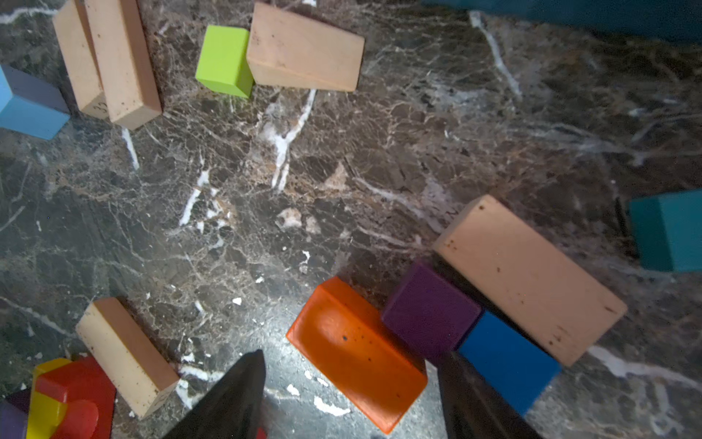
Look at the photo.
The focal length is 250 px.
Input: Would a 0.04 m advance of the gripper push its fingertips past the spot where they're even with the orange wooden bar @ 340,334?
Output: Yes
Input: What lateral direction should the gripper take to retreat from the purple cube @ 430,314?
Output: Left
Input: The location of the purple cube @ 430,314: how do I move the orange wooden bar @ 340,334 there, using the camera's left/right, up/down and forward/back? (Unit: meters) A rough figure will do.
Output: 0.04 m right, then 0.01 m up, then 0.01 m back
